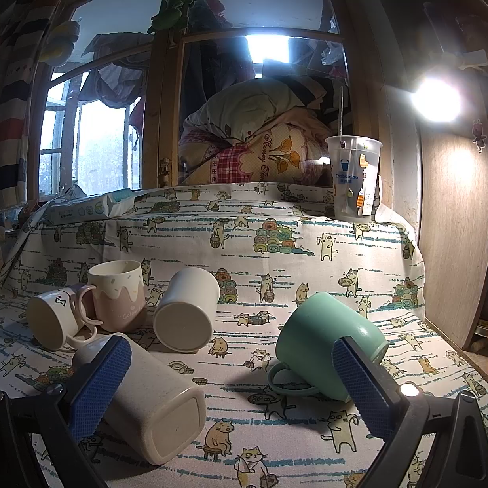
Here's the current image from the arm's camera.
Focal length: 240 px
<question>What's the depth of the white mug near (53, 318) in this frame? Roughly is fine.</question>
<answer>It's roughly 24 cm from the lens.</answer>
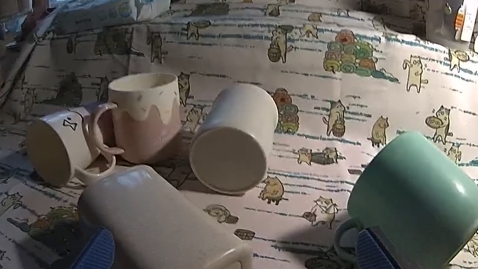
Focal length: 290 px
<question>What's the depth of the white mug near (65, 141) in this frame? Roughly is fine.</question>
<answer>It's roughly 26 cm from the lens.</answer>
